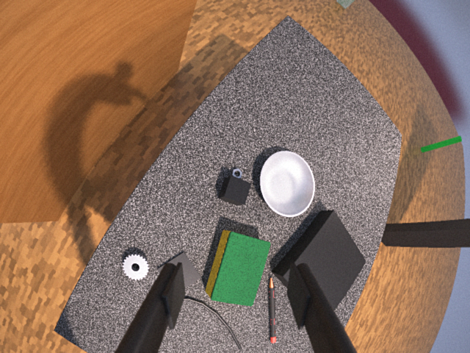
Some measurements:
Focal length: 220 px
L/R of the bowl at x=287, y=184 w.r.t. gripper: right
the nut range from camera: 14.9 inches
camera-to-block at x=234, y=190 distance: 13.3 inches
pre-approach gripper alignment for the pen: right 2.6 inches; down 9.1 inches
left-right and up-down from the tool axis to the nut: right 0.1 inches; up 0.6 inches
